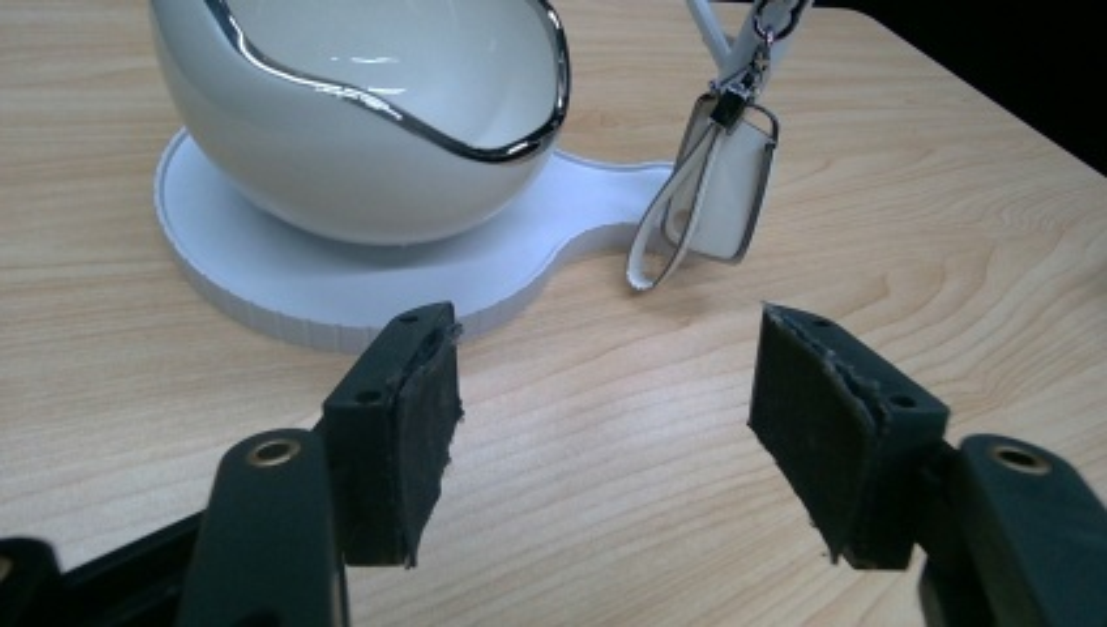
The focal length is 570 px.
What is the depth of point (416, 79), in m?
0.247
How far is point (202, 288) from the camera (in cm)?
20.2
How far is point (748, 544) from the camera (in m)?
0.192
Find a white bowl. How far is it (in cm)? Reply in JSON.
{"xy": [372, 111], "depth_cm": 15.2}
